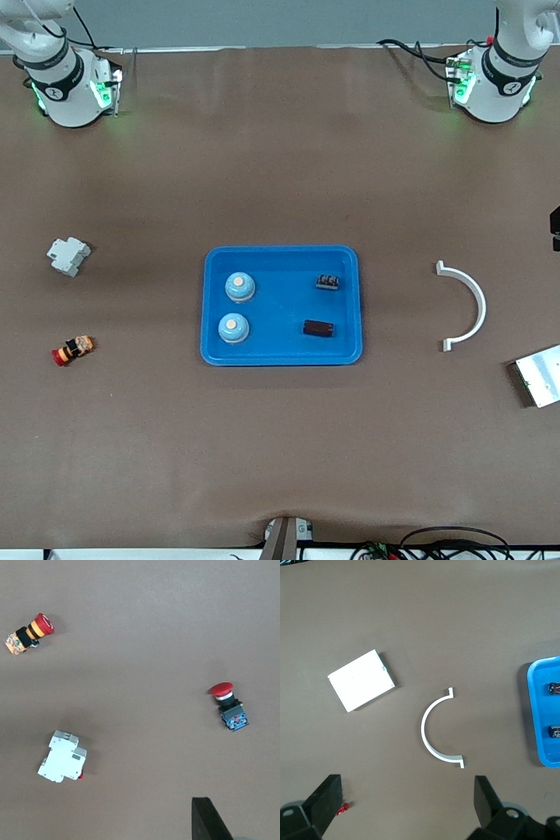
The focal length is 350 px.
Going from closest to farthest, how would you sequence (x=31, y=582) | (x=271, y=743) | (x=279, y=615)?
(x=31, y=582) → (x=279, y=615) → (x=271, y=743)

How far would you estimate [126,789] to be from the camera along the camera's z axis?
2.119ft

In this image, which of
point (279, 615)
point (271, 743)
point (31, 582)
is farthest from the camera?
point (271, 743)

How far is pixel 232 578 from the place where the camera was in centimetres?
57.8

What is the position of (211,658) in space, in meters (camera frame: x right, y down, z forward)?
(0.121, -0.071, 0.604)

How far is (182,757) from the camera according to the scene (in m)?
0.640

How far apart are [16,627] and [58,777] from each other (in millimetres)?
264

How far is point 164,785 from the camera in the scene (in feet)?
2.129

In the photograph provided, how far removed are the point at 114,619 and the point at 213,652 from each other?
0.579 ft

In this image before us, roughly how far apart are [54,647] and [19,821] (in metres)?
0.330

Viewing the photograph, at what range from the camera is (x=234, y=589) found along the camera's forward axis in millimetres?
582

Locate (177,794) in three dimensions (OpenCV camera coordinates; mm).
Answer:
(66, 172, 655)

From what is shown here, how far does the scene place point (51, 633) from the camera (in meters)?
0.559

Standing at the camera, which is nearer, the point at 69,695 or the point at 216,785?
the point at 69,695

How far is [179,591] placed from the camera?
57.6cm

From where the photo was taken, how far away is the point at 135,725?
0.621m

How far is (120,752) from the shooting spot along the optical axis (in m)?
0.630

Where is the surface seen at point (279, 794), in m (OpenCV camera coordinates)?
(0.252, 0.172, 0.667)

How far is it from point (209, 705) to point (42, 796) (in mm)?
341

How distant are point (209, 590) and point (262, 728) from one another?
25.7 centimetres

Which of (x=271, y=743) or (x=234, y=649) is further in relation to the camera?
(x=271, y=743)

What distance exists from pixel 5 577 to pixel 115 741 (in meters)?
0.336
